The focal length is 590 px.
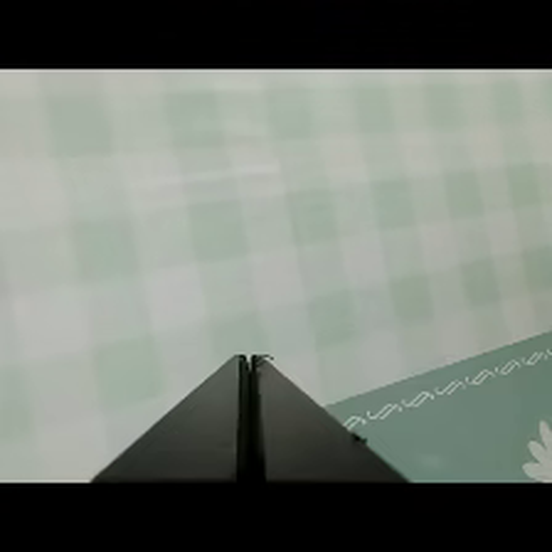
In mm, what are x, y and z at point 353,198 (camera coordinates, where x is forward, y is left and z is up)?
(462, -75, 68)

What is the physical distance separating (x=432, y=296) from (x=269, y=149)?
183mm

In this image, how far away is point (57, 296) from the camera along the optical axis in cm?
35.6

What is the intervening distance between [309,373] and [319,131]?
183 millimetres

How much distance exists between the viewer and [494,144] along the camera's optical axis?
1.764 ft

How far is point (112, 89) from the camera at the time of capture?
384 millimetres

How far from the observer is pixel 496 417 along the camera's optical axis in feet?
1.660

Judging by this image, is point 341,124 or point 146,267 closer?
point 146,267

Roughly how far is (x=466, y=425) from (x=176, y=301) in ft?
0.885

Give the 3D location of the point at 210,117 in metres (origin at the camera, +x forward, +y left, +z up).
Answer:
(0.413, 0.032, 0.118)

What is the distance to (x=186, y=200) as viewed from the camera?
399mm

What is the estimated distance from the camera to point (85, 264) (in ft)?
1.201

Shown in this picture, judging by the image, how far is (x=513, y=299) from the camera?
0.531 m

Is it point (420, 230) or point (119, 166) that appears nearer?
point (119, 166)

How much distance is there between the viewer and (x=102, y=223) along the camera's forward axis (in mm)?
373

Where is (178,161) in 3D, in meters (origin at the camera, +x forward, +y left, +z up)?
(0.400, 0.053, 0.084)

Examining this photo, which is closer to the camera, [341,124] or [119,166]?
[119,166]

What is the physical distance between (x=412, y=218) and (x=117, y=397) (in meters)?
0.276

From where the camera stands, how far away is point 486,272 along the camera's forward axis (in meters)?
0.519

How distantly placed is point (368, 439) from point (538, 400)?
19.0 centimetres

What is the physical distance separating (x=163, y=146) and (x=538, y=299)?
370 millimetres
